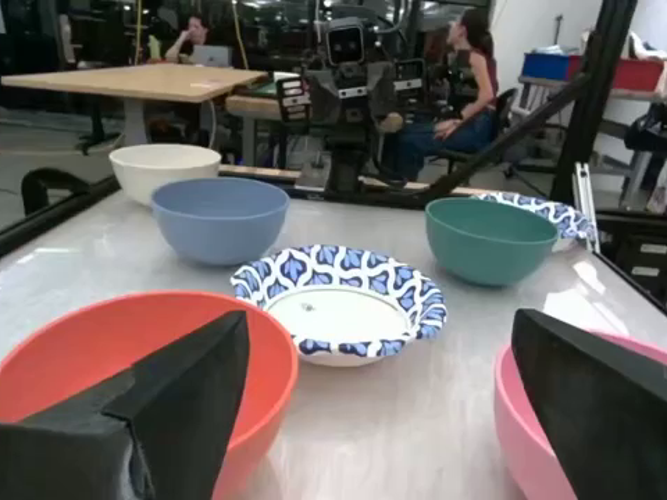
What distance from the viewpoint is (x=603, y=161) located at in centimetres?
335.4

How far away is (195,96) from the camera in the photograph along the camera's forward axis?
170.7 cm

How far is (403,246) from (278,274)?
0.698ft

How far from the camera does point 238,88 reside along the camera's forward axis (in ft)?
7.166

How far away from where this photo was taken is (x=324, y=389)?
0.336 meters

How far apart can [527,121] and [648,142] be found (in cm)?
30.3

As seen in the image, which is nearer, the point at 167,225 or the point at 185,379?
the point at 185,379

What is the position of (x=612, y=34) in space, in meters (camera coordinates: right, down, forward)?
(0.391, -0.304, 0.625)

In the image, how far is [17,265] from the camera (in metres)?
0.456

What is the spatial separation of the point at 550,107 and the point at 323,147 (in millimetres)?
358

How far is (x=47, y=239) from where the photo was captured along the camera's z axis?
0.519 metres

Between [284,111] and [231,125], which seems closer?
[284,111]

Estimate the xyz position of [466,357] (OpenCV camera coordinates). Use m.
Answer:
(0.115, 0.094, 0.389)

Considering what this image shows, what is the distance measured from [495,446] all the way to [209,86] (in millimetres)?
2043

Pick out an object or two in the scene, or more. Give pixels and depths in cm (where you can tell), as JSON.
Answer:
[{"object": "red bowl", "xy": [128, 363]}, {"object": "pink bowl", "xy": [524, 432], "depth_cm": 21.5}]

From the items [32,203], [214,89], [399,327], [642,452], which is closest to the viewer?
[642,452]

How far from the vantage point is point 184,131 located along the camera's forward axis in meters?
2.211

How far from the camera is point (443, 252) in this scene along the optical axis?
473mm
